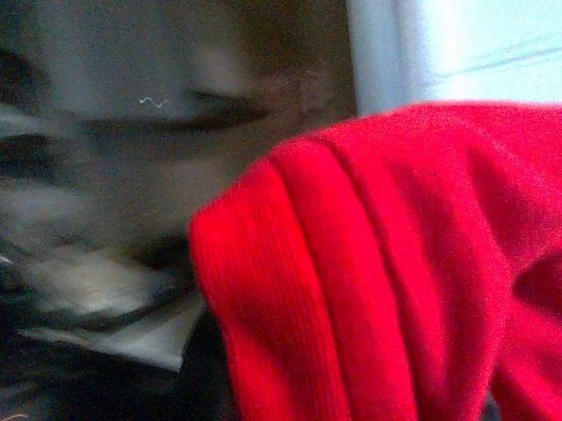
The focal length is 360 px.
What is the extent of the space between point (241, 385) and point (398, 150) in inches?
1.90

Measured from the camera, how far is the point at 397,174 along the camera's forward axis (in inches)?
2.43

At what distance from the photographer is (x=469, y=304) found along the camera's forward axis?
59 millimetres

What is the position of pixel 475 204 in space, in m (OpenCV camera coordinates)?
(0.033, -0.001, 0.062)

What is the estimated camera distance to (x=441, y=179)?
0.201 ft

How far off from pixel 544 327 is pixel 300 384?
0.059m

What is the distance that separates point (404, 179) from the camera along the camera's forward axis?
0.202 ft

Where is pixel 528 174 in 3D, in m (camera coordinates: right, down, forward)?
(0.045, -0.007, 0.066)

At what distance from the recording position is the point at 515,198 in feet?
0.211

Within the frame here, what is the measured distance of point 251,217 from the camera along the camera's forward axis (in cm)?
6.1

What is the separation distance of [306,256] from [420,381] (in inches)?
1.13

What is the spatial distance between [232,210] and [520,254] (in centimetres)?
5.4

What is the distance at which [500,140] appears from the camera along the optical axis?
74mm

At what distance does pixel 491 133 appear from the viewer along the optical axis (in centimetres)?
7.5

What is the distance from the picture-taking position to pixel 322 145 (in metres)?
0.065

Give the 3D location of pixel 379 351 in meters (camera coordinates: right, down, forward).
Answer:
(0.015, 0.022, 0.056)

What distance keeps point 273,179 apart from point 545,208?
5.0 cm
